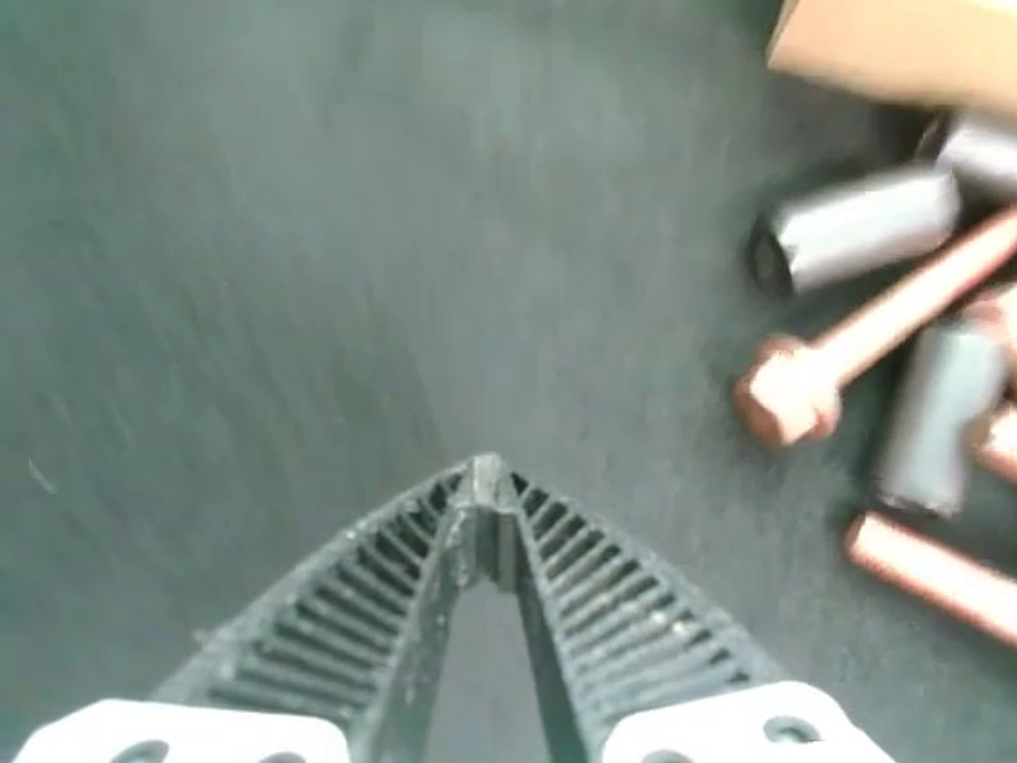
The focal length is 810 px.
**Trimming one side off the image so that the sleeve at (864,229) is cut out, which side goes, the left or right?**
Right

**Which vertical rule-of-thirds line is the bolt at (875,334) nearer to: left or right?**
Right

